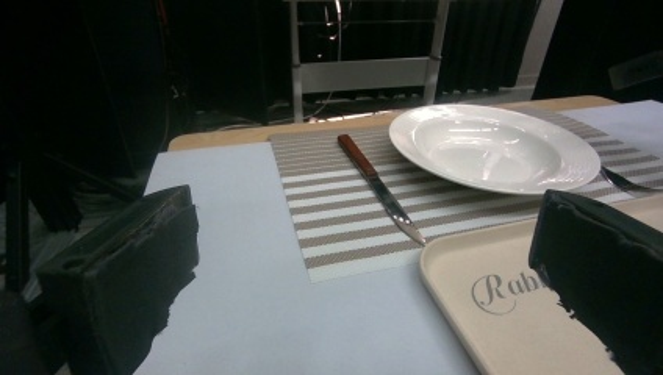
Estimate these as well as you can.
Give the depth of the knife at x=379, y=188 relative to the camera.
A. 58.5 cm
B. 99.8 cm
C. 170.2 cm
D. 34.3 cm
D.
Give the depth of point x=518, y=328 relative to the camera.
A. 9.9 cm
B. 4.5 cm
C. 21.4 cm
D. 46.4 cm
C.
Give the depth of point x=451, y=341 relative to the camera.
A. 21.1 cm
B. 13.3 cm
A.
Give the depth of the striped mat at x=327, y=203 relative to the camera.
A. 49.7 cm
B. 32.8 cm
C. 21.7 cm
B.
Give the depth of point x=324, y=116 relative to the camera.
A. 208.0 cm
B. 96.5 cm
A.
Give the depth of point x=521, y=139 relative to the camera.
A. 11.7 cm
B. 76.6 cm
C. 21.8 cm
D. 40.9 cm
D.
